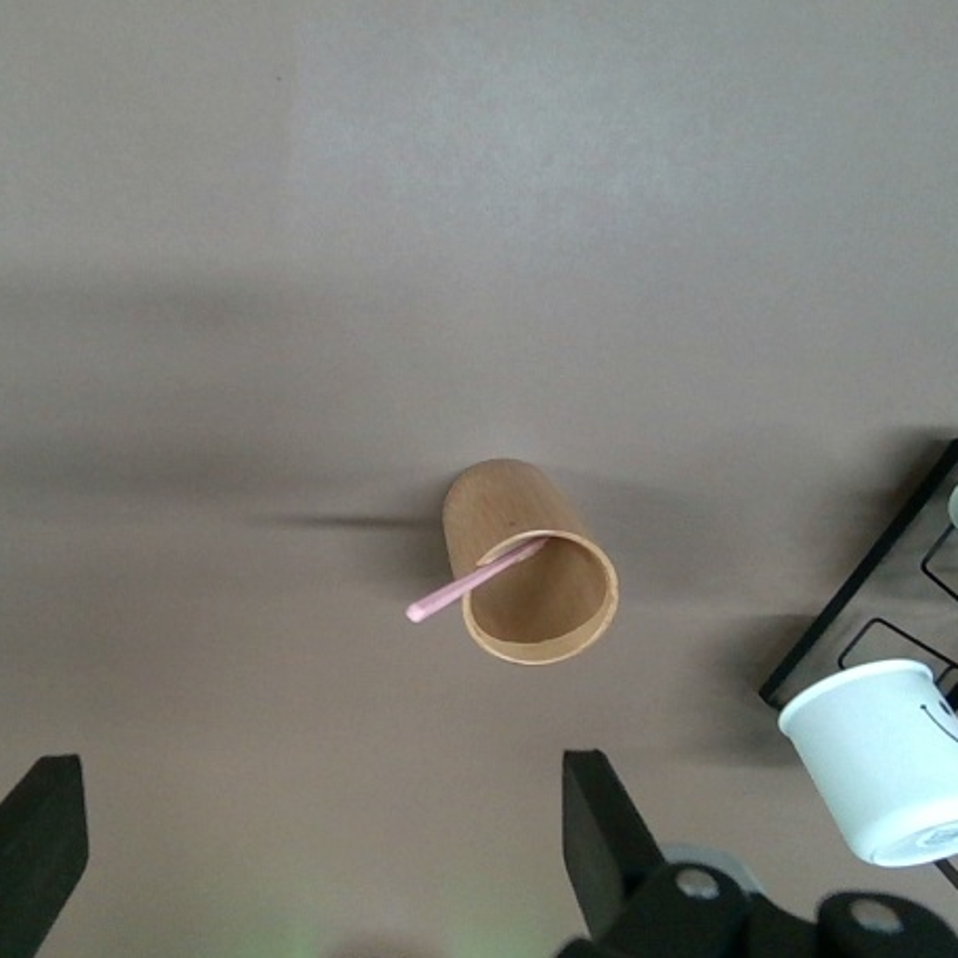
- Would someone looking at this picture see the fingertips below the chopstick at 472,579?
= Yes.
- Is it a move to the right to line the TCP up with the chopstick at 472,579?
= Yes.
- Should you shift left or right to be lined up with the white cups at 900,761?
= right
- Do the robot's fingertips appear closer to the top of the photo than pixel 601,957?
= Yes.
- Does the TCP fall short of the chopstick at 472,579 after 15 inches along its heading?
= No.
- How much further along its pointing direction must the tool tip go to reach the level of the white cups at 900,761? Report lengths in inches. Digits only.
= 10.3
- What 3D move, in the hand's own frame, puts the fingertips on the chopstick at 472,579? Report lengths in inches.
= right: 2.4; down: 1.0; forward: 9.7
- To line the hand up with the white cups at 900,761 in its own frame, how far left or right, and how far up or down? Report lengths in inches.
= right: 11.8; down: 5.3
